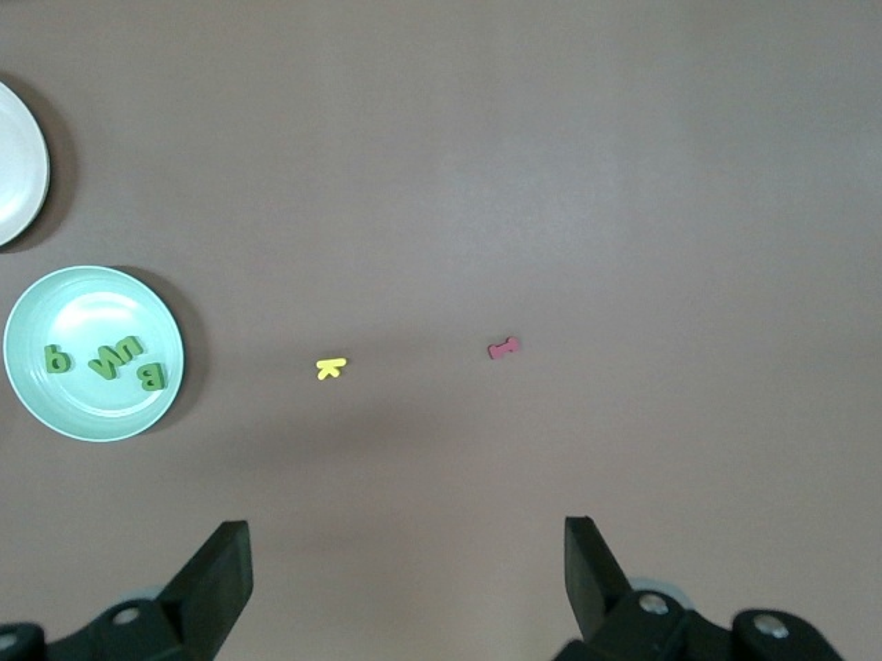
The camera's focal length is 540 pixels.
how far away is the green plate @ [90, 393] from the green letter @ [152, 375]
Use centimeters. 8 centimeters
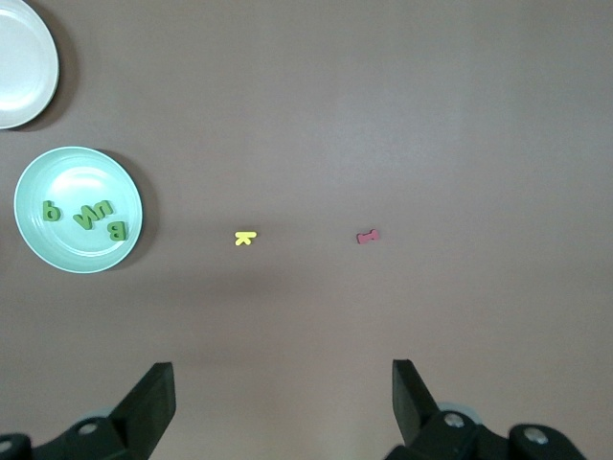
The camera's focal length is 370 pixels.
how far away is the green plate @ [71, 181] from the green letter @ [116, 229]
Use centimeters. 10 centimeters
